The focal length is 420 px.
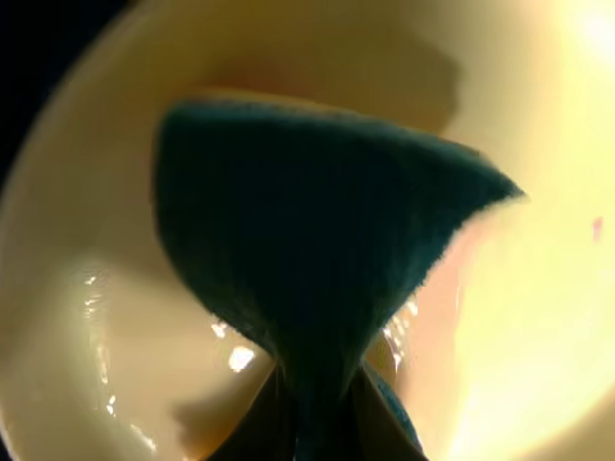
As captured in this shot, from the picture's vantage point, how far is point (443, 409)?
12.4 cm

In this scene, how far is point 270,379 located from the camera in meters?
0.080

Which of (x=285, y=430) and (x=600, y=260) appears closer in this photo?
(x=285, y=430)

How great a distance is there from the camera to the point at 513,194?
108 millimetres

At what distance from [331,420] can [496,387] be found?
74 millimetres

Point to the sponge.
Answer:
(315, 231)

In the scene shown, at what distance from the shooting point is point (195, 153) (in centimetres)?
8.8

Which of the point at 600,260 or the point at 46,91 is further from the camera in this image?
the point at 600,260

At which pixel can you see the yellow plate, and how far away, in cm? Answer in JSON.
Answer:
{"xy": [584, 192], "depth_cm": 11.2}

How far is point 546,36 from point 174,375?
122mm

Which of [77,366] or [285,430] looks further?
[77,366]

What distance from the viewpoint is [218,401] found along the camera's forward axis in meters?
0.109

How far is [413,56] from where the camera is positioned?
3.55 inches

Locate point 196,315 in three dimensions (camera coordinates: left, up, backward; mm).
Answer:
(28, -21, -105)

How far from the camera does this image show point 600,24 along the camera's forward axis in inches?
3.65

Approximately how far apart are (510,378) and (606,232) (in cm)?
5.2

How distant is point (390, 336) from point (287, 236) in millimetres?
49

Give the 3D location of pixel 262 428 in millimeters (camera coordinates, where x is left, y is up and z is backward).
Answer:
(7, -30, -62)

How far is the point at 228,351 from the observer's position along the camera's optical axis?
0.107 m
